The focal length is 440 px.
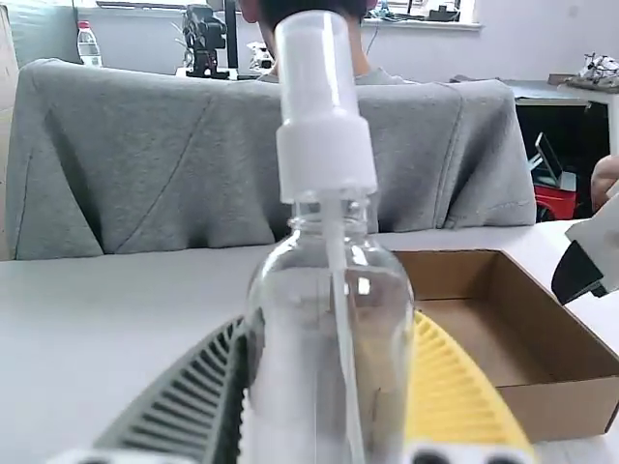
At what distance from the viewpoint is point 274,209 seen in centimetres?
46.8

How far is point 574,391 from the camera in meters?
0.25

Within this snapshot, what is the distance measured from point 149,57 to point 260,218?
1.68m

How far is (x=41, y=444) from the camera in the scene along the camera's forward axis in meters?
0.26

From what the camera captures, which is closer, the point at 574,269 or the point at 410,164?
the point at 574,269

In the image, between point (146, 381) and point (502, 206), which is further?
point (502, 206)

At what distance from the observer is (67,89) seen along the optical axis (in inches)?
14.80

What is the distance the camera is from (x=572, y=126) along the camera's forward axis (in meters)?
1.87

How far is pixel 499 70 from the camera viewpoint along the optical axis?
7.064ft

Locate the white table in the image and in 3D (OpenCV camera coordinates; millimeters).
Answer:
(97, 320), at (-179, 73, 368)

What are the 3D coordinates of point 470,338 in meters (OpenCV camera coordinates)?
(0.128, 0.084, 0.349)

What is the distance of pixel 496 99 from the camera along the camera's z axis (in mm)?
444

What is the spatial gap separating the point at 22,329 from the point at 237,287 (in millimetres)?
177

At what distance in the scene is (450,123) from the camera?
1.456 feet

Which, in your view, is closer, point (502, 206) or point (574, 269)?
point (574, 269)

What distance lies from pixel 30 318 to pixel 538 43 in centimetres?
245.3

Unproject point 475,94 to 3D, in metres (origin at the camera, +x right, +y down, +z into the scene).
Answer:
(0.164, -0.139, 0.437)
